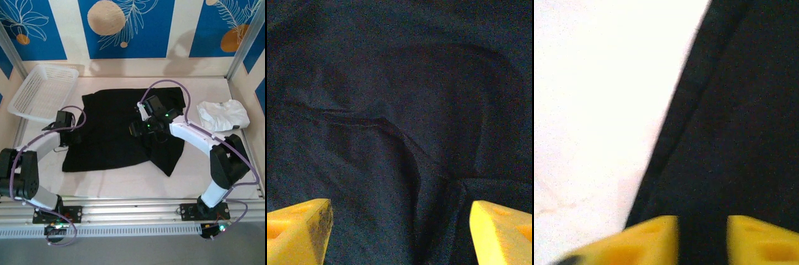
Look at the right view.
side-to-side offset of the hem at (686, 104) from fingertips left by 0.3 in
How should the TCP move vertically in its camera image, up or down, to point straight at the hem at (686, 104)? up
